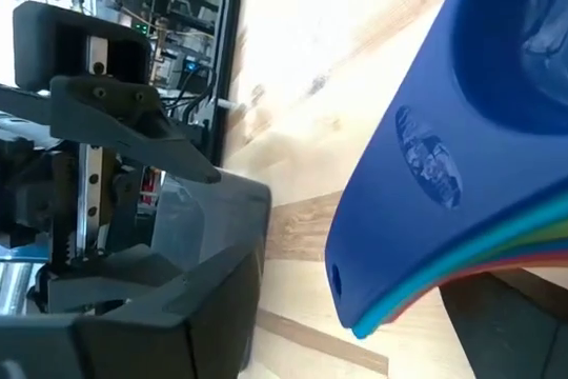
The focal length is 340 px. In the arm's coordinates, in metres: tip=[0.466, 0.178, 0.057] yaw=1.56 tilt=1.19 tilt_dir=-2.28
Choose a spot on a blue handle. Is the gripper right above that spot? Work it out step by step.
Blue handle: pixel (441, 178)
Where the gripper would land: (483, 258)
Offset right in the image: about 0.050 m (measured in the arm's xy plane; from this camera angle, the point appears left of the landing spot)
Offset up in the image: about 0.009 m
Image right, in the arm's axes = (cos(yaw), sin(yaw)) = (cos(1.56), sin(1.56)) = (0.011, 1.000)
Image up, in the arm's axes = (-sin(yaw), cos(yaw)) = (-1.000, 0.011)
Move = offset right * image right + offset up * image up = 0.050 * (0.011, 1.000) + 0.009 * (-1.000, 0.011) = (-0.008, 0.050) m
Target = tip + move = (0.466, 0.178) + (-0.008, 0.050) = (0.458, 0.228) m
Distance to move = sqrt((-0.008)^2 + 0.050^2) = 0.051 m
Lined up (within 0.02 m)? 0.051 >= 0.02, so no
